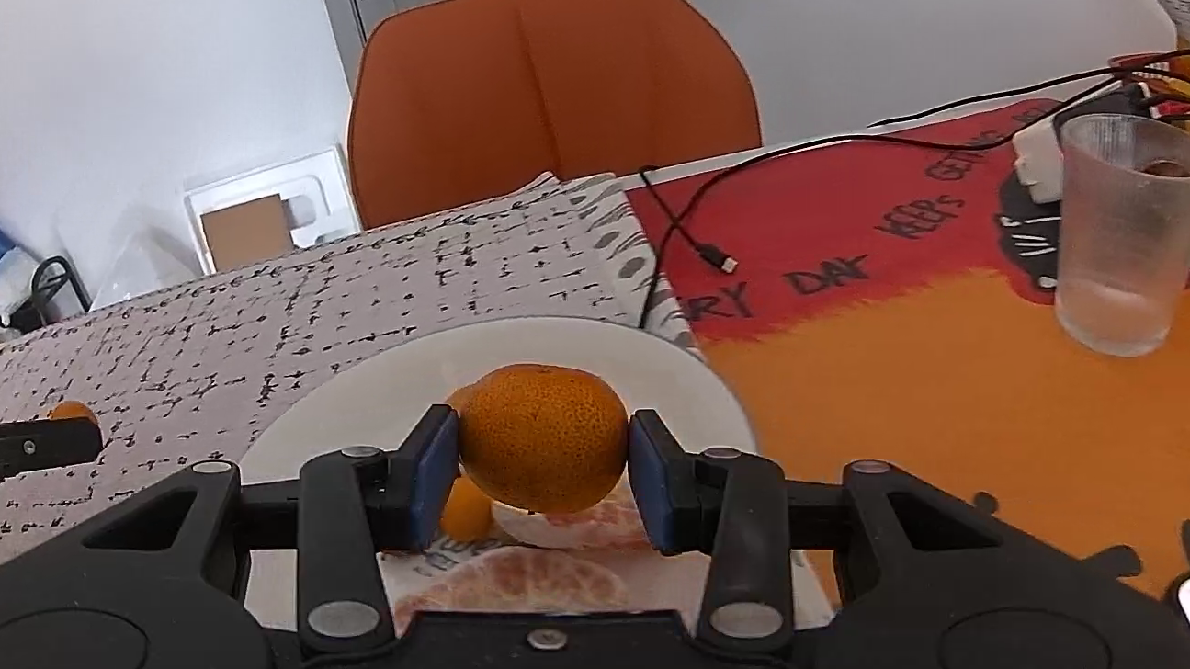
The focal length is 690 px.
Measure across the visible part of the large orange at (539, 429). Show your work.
Real size ≈ 2.9 cm
Edges: (539, 364), (539, 512)
Size in pixels = 512 − 364 = 148 px
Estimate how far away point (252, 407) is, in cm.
35.9
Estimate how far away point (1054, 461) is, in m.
0.212
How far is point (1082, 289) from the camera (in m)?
0.260
